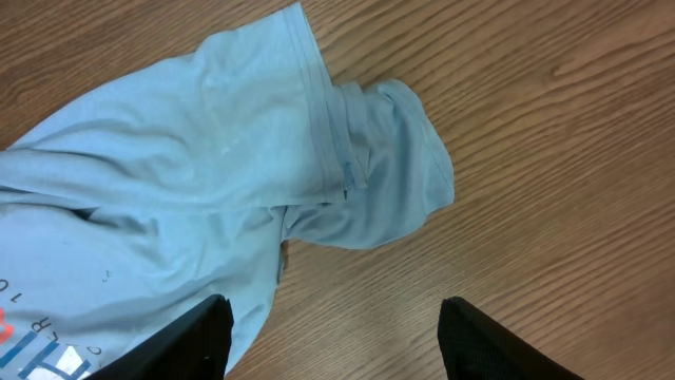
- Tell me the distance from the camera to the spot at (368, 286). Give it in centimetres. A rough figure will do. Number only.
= 32
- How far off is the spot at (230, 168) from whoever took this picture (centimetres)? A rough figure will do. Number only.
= 30
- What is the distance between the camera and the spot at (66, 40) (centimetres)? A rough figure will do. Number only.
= 27
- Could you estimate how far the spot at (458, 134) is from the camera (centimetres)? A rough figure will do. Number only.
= 30
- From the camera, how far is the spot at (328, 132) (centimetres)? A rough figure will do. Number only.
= 29
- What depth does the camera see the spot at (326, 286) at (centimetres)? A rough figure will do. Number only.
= 32
